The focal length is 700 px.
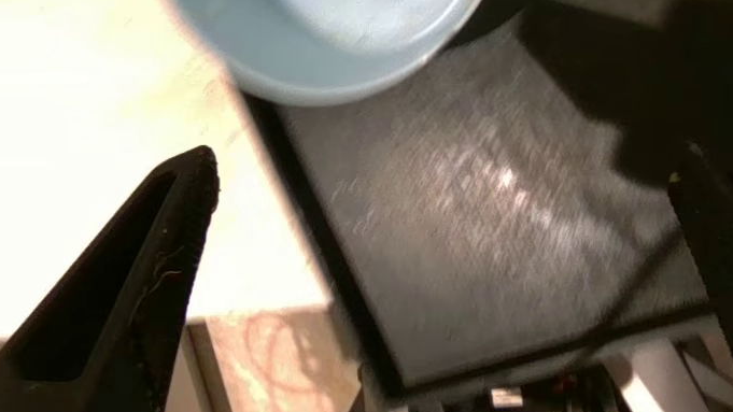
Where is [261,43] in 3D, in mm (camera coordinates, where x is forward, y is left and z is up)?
(239, 37, 56)

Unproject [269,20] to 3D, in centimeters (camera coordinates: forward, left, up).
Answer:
(24.8, 3.5, 6.6)

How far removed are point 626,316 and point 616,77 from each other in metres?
0.08

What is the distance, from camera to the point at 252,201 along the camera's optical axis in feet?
0.96

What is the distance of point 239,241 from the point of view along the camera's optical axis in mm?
299

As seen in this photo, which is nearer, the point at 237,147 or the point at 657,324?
the point at 657,324

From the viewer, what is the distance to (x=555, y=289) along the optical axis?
246 millimetres

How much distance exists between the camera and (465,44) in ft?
0.79

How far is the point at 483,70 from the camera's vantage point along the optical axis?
23.9 cm

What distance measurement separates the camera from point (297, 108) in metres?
0.27

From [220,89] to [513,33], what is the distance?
125mm

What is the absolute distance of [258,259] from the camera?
0.30 m

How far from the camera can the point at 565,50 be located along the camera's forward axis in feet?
0.74

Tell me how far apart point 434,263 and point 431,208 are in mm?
22

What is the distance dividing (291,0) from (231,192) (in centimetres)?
8.5

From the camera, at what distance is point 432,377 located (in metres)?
0.27

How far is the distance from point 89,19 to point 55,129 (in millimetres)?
58

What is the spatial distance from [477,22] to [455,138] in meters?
0.04

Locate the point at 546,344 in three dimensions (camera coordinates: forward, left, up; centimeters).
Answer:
(25.1, -6.6, -5.1)
